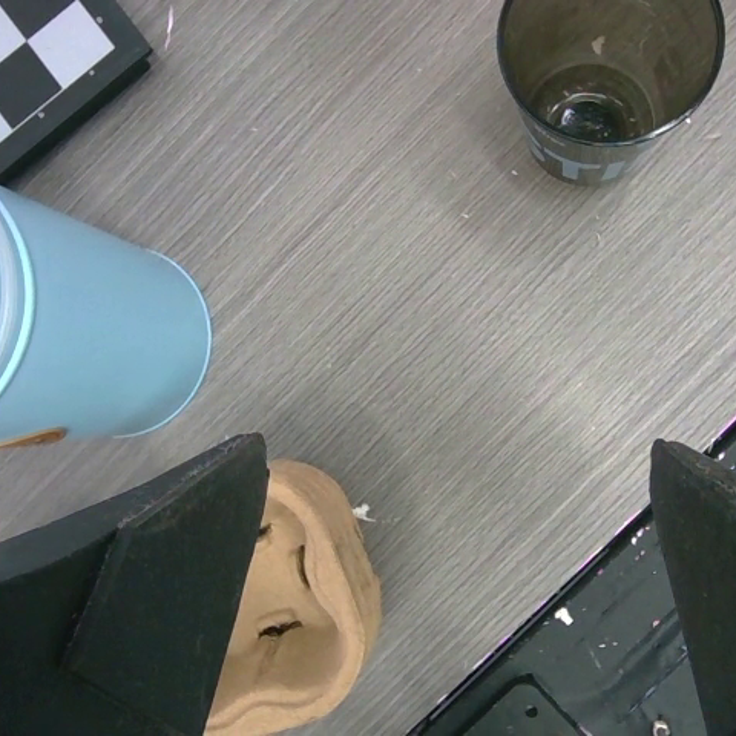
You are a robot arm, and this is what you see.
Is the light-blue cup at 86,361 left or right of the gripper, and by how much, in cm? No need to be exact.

15 cm to the left

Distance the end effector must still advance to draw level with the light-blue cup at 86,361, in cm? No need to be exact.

approx. 9 cm

